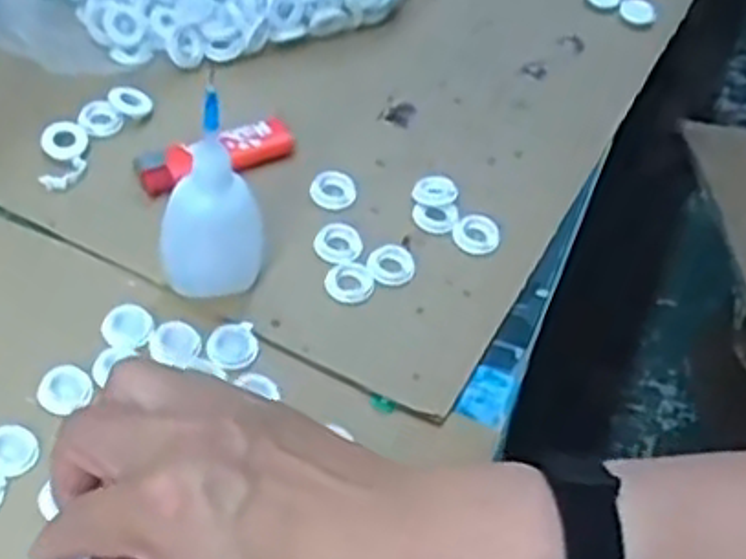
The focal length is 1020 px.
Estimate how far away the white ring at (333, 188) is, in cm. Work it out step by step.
Opposite edges: (308, 190), (357, 190)
Physical span ≈ 2.4 cm
Span in pixels = 357 - 308 = 49 px
Depth = focal length · physical span / span in pixels = 1020 · 2.4 / 49 = 50.0 cm
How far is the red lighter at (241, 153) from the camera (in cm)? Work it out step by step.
Opposite edges: (137, 177), (291, 132)
Physical span ≈ 8.2 cm
Span in pixels = √((291 - 137)² + (177 - 132)²) = 160 px
Depth = focal length · physical span / span in pixels = 1020 · 8.2 / 160 = 52.3 cm
